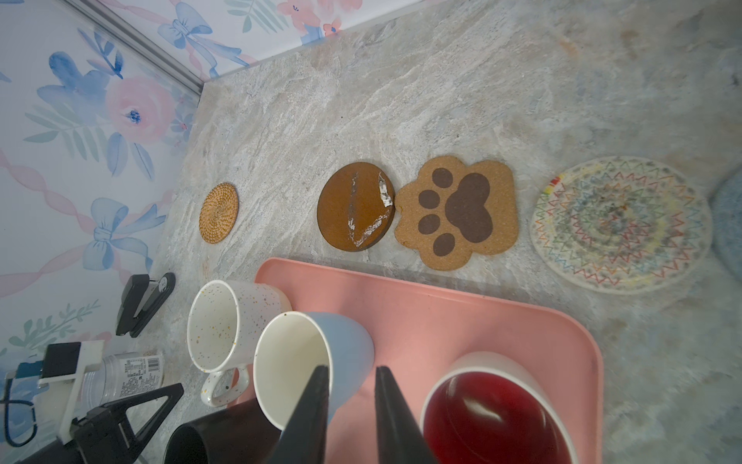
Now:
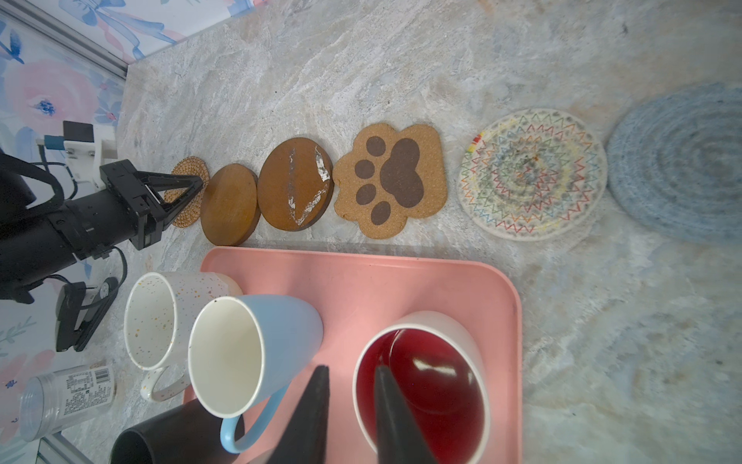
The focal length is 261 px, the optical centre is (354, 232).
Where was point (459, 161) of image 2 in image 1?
[533, 202]
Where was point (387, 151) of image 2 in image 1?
[454, 184]
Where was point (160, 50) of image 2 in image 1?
[233, 72]
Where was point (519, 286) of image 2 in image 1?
[599, 341]
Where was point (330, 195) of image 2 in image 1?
[390, 220]
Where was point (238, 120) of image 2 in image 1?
[303, 140]
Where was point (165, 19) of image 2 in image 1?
[242, 45]
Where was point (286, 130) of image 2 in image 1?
[349, 154]
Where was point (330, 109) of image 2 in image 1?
[395, 137]
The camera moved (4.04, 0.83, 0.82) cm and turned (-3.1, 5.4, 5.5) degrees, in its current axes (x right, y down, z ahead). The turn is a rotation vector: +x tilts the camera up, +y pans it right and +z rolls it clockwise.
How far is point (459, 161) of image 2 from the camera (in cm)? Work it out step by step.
Same point in image 1: (533, 202)
Lens distortion: small
Without the rotation = (533, 202) rotated by (3.1, -5.4, -5.5) degrees = (496, 175)
Parallax in x = 496 − 459 = 37 px
Pixels from centre = 496 − 354 = 142 px
Depth = (focal length × move right − pixels from centre × move ahead) / parallax = (261 × 4.04 − 142 × 0.82) / 37 = (1054.44 − 116.44) / 37 = 938 / 37 = 25.4 cm
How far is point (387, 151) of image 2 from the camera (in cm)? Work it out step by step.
Same point in image 1: (454, 184)
Lens distortion: small
Without the rotation = (454, 184) rotated by (3.1, -5.4, -5.5) degrees = (422, 163)
Parallax in x = 422 − 387 = 35 px
Pixels from centre = 422 − 354 = 68 px
Depth = (focal length × move right − pixels from centre × move ahead) / parallax = (261 × 4.04 − 68 × 0.82) / 35 = (1054.44 − 55.76) / 35 = 998.68 / 35 = 28.5 cm
